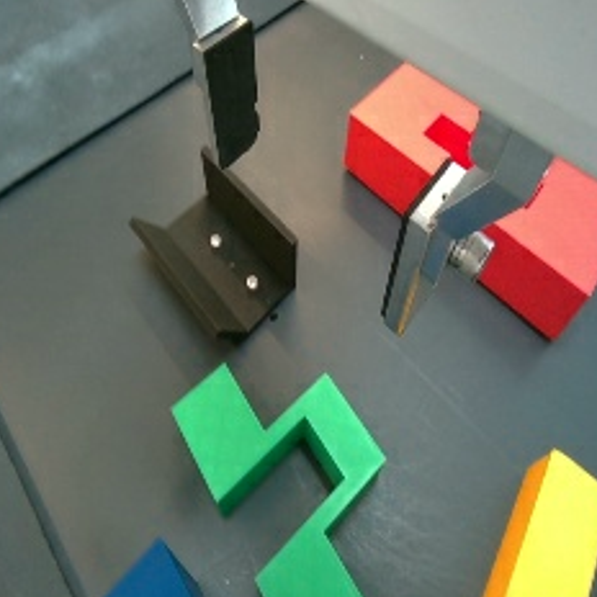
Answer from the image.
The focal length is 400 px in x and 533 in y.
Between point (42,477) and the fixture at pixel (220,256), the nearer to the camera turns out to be point (42,477).
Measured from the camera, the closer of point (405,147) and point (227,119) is point (227,119).
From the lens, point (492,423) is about 0.310 meters away.
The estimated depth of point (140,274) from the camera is 0.362 meters.
